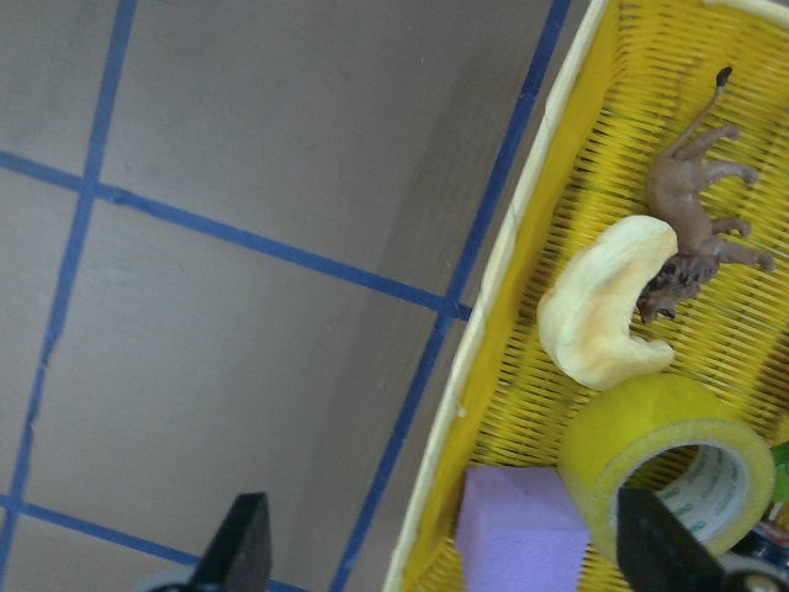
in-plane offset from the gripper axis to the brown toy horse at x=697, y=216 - right: 15 cm / up: 9 cm
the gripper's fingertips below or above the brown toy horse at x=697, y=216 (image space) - below
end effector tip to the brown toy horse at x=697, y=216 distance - 24 cm
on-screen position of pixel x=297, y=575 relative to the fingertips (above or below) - below
